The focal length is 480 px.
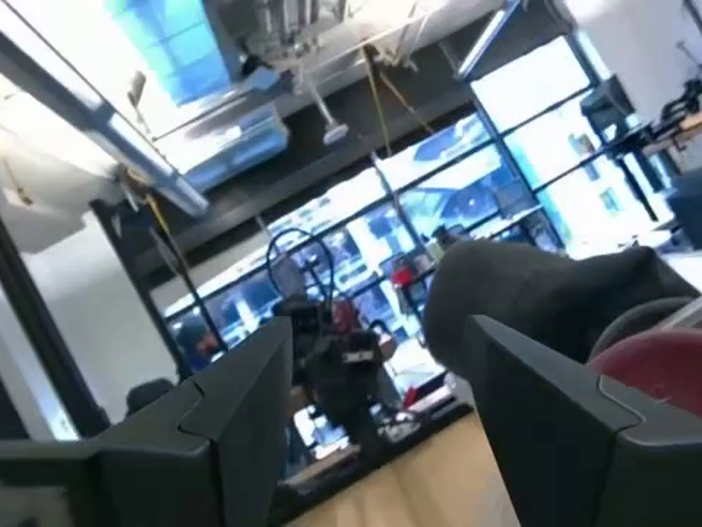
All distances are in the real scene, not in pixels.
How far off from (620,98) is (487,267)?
501.0cm

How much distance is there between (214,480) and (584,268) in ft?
1.443

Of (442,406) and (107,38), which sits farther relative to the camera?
(107,38)

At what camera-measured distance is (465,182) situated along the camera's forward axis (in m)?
4.857

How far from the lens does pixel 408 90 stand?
192.04 inches

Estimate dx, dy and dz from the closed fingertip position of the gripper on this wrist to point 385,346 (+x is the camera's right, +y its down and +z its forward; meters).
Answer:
(0.039, 0.097, 0.557)

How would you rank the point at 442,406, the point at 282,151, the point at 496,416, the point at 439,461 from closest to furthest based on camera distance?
the point at 496,416 → the point at 439,461 → the point at 442,406 → the point at 282,151

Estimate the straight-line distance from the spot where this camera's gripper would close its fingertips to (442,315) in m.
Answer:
0.354

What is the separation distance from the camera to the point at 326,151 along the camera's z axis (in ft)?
15.608

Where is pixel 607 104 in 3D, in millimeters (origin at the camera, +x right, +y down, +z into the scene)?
(2489, -1538, 4610)

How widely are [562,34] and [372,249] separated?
294.5 centimetres

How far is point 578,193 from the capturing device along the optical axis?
15.753 ft

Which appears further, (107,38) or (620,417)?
(107,38)

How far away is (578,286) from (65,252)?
3371mm

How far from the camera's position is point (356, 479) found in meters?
0.748

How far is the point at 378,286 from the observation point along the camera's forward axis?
4.745 metres

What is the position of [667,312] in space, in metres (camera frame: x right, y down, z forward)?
(0.232, 0.036, 0.348)

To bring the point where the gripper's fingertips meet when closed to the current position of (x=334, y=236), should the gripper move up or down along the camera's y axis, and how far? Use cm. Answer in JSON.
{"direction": "up", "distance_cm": 28.9}

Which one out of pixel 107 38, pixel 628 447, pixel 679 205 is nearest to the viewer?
pixel 628 447

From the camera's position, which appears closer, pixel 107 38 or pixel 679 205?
pixel 107 38

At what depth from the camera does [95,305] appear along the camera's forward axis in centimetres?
305.0

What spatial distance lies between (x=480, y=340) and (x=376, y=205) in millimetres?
4746

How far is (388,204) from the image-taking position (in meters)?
4.815

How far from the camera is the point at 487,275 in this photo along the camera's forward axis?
453 mm

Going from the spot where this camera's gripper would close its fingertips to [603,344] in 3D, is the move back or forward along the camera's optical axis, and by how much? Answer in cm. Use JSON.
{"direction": "forward", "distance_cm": 23.6}

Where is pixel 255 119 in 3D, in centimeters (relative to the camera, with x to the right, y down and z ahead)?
(-86.4, -130.1, 427.8)

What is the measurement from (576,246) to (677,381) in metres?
5.015
